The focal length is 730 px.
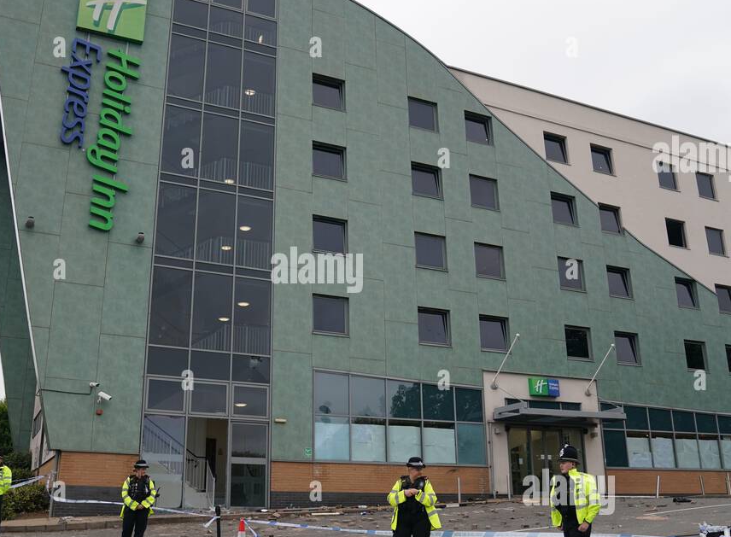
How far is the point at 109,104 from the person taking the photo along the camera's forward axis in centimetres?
2491

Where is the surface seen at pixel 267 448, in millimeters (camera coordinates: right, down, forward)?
(-3298, 6073, 24167)

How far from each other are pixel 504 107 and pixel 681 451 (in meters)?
17.5

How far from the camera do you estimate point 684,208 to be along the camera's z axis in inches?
1523

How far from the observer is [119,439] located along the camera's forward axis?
71.8ft

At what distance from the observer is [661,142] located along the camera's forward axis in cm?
3933

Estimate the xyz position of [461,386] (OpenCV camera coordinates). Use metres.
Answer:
(3.75, 4.64, 28.77)

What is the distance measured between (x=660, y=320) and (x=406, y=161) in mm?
14553

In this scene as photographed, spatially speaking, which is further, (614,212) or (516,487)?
(614,212)

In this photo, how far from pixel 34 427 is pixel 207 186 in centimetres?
1227

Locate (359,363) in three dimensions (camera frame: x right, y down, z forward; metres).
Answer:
(-0.22, 3.49, 26.73)

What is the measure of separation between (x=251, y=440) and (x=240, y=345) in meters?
3.27

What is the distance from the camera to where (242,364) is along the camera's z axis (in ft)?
80.7

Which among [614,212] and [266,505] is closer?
[266,505]

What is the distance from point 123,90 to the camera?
25323 millimetres

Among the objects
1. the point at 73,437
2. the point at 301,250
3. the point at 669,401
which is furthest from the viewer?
the point at 669,401

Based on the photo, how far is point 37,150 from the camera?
2345cm

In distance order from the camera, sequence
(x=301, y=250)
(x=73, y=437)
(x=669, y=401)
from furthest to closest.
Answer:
(x=669, y=401) > (x=301, y=250) > (x=73, y=437)

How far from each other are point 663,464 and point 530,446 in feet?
23.4

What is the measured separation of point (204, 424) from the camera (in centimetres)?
2416

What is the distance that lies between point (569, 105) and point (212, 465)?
24459mm

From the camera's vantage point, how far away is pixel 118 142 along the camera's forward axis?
81.0 ft

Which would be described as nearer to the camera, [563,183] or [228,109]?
[228,109]
